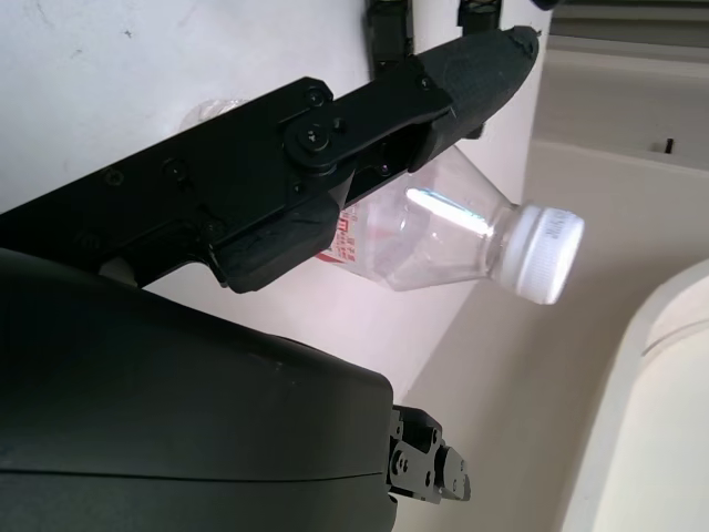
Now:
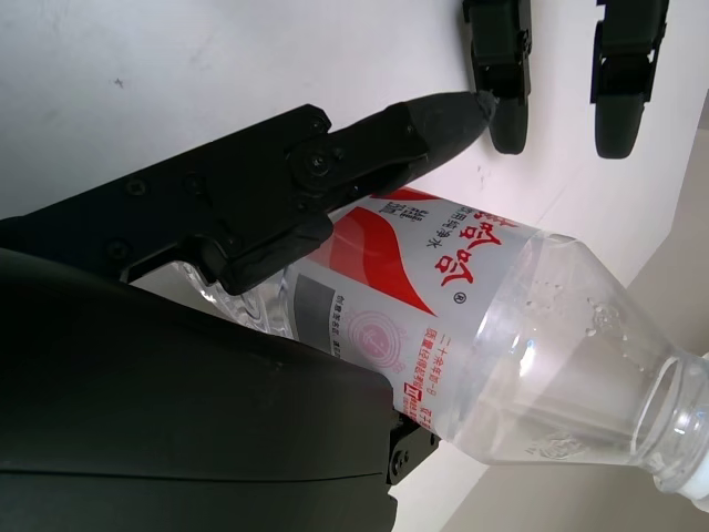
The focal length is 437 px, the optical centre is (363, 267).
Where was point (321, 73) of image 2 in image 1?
[268, 50]
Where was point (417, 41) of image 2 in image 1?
[334, 36]
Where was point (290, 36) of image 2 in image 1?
[248, 18]
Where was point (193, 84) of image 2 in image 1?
[180, 44]
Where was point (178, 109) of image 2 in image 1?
[169, 61]
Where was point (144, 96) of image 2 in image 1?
[146, 48]
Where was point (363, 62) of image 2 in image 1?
[297, 46]
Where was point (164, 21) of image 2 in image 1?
out of view
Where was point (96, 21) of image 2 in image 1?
out of view
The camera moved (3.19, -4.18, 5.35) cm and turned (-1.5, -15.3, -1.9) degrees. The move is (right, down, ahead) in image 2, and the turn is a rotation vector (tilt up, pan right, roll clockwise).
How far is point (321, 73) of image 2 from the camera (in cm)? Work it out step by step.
Match in image 1: (268, 50)
Lens distortion: small
Without the rotation = (268, 50) rotated by (1.5, 15.3, 1.9) degrees = (393, 39)
Shift in x = 393 - 321 = 72 px
Pixels from centre = 393 - 363 = 30 px
Depth = (focal length * move right - pixels from centre * move ahead) / shift = (437 * 3.19 - 30 * 5.35) / 72 = (1394.03 - 160.5) / 72 = 1233.53 / 72 = 17.1 cm
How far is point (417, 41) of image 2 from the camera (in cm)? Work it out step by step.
Match in image 1: (334, 36)
Lens distortion: small
Without the rotation = (334, 36) rotated by (1.5, 15.3, 1.9) degrees = (461, 17)
Shift in x = 461 - 417 = 44 px
Pixels from centre = 461 - 363 = 98 px
Depth = (focal length * move right - pixels from centre * move ahead) / shift = (437 * 3.19 - 98 * 5.35) / 44 = (1394.03 - 524.3) / 44 = 869.73 / 44 = 19.8 cm
